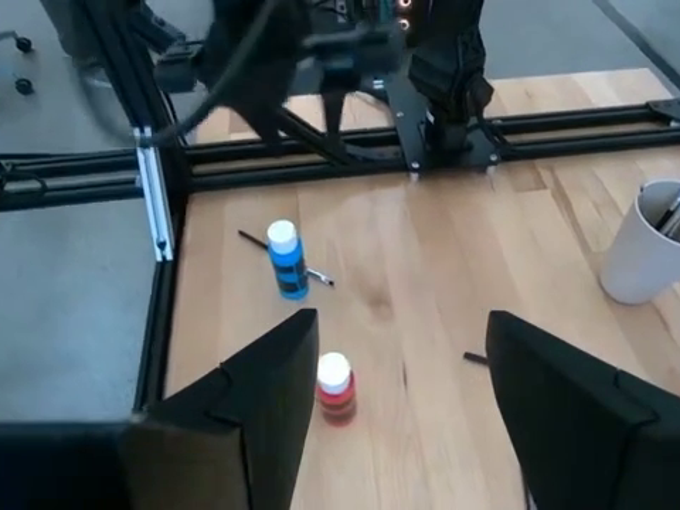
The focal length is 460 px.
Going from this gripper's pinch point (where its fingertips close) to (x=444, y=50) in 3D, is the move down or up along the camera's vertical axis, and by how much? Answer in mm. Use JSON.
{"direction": "up", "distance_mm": 240}

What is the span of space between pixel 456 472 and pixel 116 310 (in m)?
1.354

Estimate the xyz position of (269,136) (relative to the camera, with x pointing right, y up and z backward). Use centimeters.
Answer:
(-5.8, 9.8, -38.4)

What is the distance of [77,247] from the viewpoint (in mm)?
1645

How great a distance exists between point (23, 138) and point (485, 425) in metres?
2.268

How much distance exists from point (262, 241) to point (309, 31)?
297 mm

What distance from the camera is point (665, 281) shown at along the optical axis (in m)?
0.435

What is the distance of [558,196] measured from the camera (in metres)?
0.584

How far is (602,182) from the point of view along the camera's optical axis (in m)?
0.596

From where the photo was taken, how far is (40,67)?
2.331 metres

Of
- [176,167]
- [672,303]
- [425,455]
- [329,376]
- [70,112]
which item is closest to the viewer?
[329,376]

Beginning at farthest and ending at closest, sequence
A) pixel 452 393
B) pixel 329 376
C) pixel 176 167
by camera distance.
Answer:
pixel 176 167, pixel 452 393, pixel 329 376

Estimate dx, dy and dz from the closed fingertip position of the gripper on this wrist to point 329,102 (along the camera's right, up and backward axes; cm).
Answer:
(-2.4, 13.1, -23.2)

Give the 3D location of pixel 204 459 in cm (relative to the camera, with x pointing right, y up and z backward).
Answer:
(-1.4, -2.1, -4.8)

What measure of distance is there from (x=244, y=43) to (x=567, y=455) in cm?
28.2

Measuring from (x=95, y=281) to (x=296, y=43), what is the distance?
4.931 feet

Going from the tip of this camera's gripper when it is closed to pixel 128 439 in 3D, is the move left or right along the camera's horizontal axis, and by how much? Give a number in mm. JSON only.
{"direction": "left", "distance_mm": 33}

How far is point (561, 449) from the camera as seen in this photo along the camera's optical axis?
0.072m

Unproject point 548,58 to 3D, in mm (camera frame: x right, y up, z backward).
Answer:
(1055, 990, -2242)

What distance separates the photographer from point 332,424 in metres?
0.427

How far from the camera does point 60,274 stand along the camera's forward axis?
1578mm

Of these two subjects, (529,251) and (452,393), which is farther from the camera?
(529,251)

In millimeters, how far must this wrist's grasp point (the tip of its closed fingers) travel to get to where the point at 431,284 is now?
415

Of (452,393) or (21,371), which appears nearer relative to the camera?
(452,393)

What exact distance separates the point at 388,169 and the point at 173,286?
30.8cm

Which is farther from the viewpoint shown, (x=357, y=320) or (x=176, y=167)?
(x=176, y=167)

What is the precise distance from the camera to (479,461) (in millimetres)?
403
